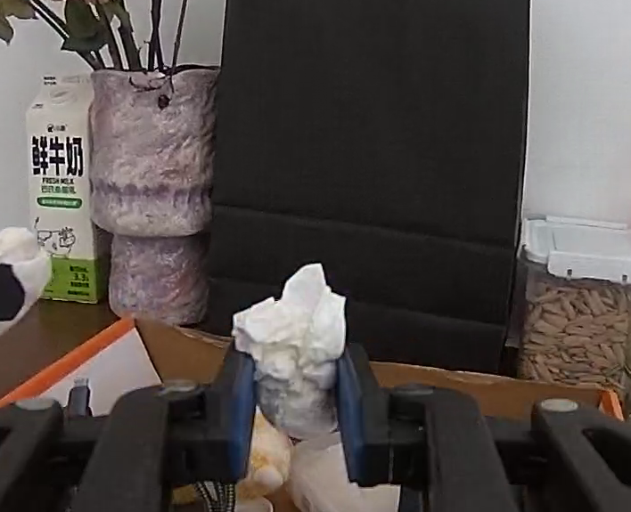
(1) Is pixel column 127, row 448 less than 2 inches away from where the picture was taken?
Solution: no
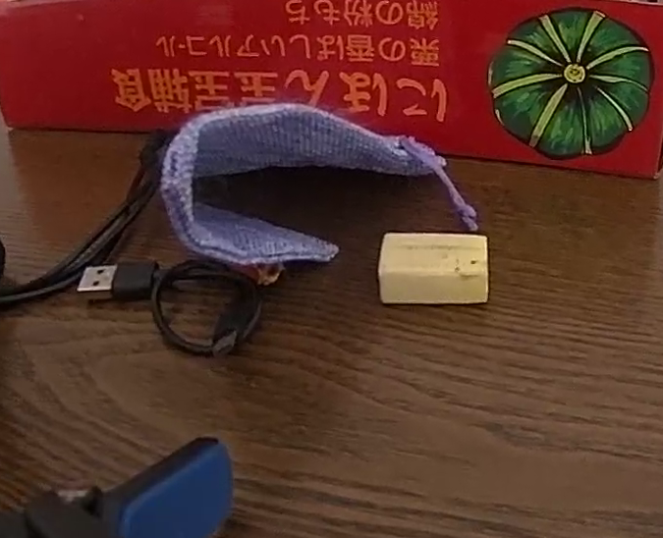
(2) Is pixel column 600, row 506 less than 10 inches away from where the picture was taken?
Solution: yes
